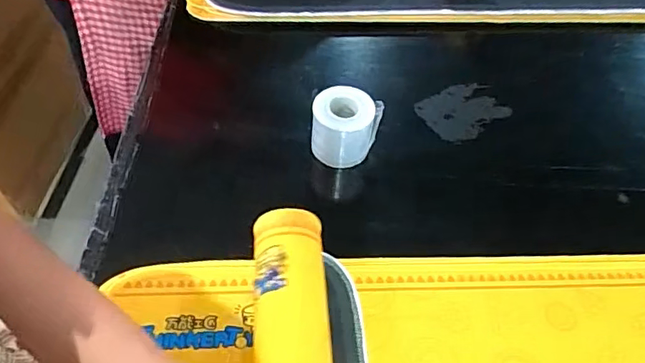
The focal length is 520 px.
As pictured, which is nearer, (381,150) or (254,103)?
(381,150)

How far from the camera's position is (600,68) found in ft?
2.302

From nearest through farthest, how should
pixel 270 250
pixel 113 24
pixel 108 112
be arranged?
pixel 270 250
pixel 113 24
pixel 108 112

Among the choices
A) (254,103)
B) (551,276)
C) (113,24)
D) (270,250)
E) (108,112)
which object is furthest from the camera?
(108,112)

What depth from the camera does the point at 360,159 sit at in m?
0.574

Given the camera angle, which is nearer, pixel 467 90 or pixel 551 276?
pixel 551 276

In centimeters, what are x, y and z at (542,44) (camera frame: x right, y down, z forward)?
(31.5, -19.5, 73.6)

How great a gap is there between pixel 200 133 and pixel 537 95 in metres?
0.427

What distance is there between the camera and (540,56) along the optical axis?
2.348 ft

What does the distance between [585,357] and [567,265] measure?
8.9 centimetres

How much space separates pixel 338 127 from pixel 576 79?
0.366 m

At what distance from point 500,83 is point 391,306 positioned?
35.4 centimetres

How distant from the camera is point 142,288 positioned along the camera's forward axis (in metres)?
0.471

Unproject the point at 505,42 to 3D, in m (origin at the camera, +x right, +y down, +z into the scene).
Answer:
(0.262, -0.199, 0.737)

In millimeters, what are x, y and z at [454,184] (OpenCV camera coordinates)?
(150, 3, 587)

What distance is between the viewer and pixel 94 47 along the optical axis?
872 millimetres

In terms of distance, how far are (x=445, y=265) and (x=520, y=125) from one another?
0.764ft

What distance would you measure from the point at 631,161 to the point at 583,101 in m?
0.102

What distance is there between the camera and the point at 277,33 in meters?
0.734

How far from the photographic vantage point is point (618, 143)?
2.031ft

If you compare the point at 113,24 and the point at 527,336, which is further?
the point at 113,24

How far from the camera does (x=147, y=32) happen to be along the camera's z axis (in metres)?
0.864

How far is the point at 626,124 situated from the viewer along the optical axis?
0.638 metres
